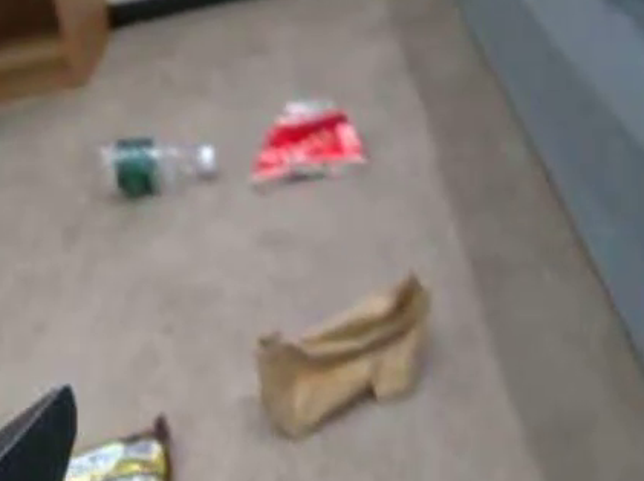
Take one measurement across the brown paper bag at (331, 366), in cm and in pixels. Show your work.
Actual size ≈ 16.5 cm
Edge pixels: (261, 396), (424, 328)
Apparent size = √((424 − 261)² + (396 − 328)²) = 177 px
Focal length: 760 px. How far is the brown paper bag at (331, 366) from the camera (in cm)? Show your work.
Distance from the camera = focal length × actual size / apparent size = 760 × 16.5 / 177 = 70.8 cm
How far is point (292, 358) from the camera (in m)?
0.697
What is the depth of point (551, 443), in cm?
64.3
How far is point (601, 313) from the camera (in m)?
0.757
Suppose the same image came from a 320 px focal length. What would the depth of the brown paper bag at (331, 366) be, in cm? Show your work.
Distance from the camera = focal length × actual size / apparent size = 320 × 16.5 / 177 = 29.8 cm
